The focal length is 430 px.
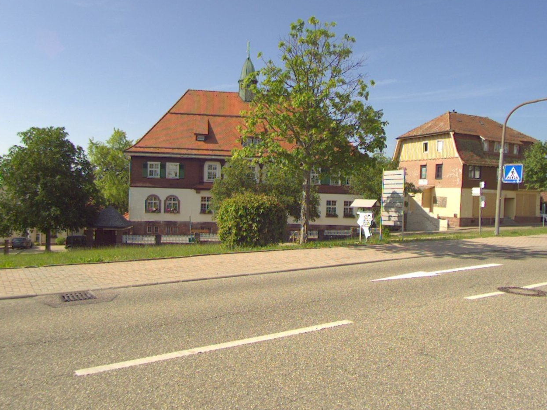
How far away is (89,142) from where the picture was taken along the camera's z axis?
200 ft

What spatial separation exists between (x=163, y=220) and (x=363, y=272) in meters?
40.7

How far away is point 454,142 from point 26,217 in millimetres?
45929

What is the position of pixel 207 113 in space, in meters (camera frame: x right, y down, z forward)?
(-8.13, -10.70, 51.62)

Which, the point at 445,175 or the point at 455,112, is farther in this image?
the point at 455,112

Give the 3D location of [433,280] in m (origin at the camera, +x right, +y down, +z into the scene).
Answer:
(2.99, 1.36, 8.46)

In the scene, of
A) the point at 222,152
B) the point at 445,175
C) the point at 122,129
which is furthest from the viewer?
the point at 122,129

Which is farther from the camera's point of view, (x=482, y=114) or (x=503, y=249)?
(x=482, y=114)

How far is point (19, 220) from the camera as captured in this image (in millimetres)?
34784

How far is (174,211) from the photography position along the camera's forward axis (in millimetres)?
47607

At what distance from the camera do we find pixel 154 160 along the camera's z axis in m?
47.0

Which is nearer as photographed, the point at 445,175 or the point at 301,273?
the point at 301,273

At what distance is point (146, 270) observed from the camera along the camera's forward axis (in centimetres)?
840

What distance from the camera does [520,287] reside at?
26.3ft

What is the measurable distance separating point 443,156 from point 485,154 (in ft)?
15.3

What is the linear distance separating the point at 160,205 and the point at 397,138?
33354 millimetres

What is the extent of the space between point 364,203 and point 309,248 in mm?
12367

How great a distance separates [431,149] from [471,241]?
41.8m

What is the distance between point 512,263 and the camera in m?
11.1

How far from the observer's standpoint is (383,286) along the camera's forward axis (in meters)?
7.78

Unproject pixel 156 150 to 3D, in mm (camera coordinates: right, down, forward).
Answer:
(-12902, -5751, 46288)

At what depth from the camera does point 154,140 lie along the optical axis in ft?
156

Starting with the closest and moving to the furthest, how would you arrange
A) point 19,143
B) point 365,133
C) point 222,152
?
point 365,133
point 19,143
point 222,152
